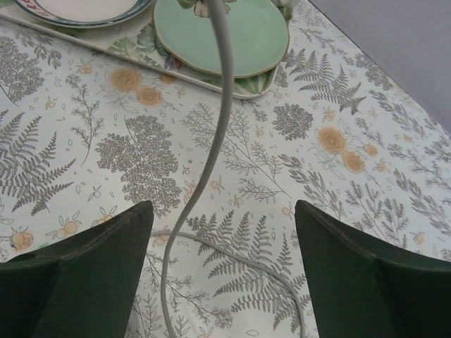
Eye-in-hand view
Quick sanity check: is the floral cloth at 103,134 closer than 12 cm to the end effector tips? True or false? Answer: False.
